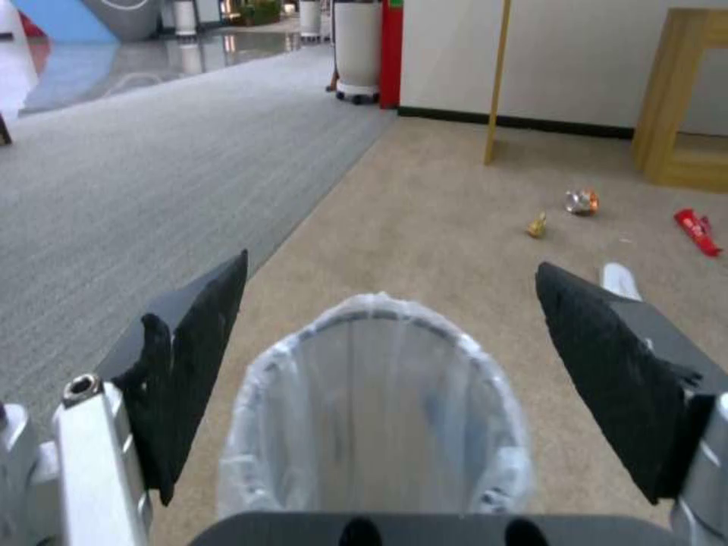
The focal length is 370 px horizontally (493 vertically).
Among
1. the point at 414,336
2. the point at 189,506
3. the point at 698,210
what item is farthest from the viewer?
the point at 698,210

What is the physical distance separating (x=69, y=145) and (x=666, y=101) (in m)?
2.774

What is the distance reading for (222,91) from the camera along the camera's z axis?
9.572 feet

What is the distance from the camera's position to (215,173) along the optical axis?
1549 mm

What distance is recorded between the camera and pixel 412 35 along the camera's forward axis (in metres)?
2.121

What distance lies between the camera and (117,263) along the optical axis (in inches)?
40.61

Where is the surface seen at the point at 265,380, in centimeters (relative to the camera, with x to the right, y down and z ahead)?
(-9.1, 7.1, 33.3)

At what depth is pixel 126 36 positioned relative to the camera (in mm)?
5527

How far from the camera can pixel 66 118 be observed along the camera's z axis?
2274mm

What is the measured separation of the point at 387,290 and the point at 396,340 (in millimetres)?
524

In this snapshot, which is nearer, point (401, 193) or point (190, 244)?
point (190, 244)

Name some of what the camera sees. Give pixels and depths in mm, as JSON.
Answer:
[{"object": "bin", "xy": [375, 410], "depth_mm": 436}]

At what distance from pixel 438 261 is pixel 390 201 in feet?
1.193

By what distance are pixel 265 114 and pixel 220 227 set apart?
51.99 inches

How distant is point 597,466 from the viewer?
0.581 meters

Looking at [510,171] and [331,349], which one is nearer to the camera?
[331,349]

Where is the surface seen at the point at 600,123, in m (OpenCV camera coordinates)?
(1.257, -0.611, 1.968)

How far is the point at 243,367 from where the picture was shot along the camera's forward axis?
73.0 cm
